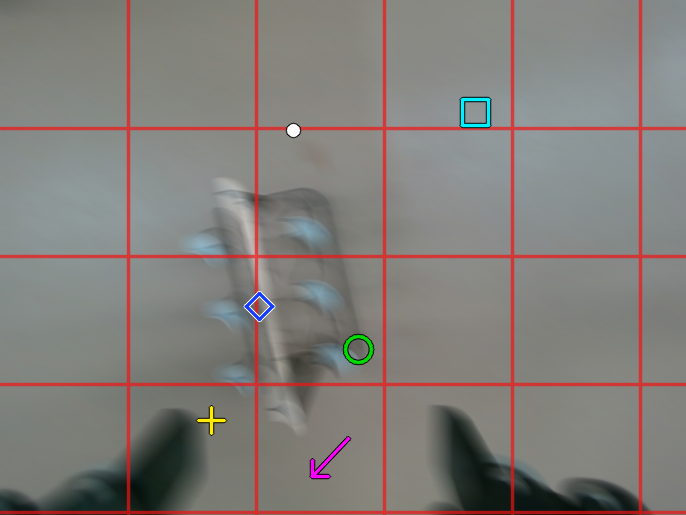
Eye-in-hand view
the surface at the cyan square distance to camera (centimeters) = 55
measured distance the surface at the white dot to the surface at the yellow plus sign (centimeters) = 43
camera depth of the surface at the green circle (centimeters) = 59
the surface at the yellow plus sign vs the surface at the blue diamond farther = surface at the yellow plus sign
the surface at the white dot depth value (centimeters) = 56
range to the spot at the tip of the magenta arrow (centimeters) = 61
